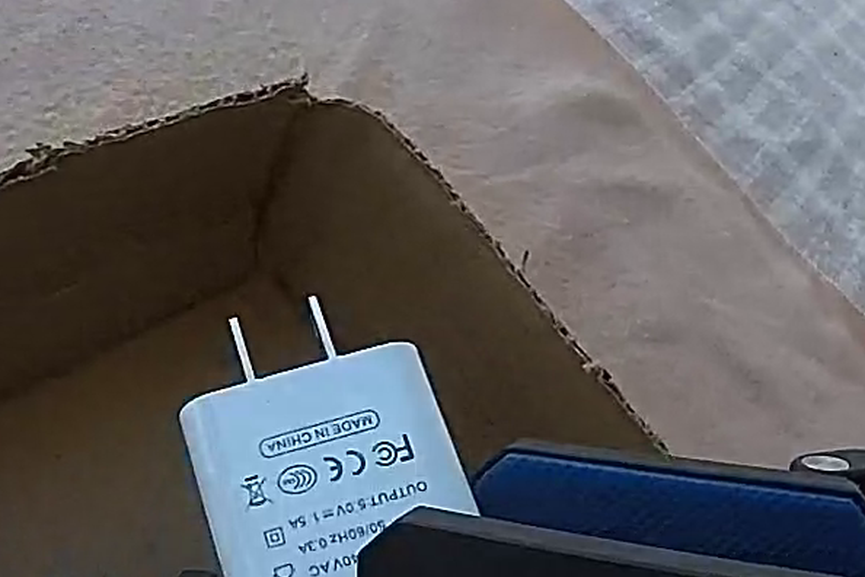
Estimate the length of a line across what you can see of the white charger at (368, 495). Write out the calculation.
Physical size ≈ 3.3 cm
Opposite edges: (214, 544), (460, 467)
Apparent size = √((460 - 214)² + (544 - 467)²) = 258 px
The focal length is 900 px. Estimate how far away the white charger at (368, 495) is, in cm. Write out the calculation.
Distance = focal length × physical size / apparent size = 900 × 3.3 / 258 = 11.5 cm
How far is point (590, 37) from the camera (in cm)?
32.2
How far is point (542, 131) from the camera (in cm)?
29.1
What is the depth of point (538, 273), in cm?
26.2
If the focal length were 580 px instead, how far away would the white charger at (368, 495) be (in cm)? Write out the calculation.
Distance = focal length × physical size / apparent size = 580 × 3.3 / 258 = 7.4 cm
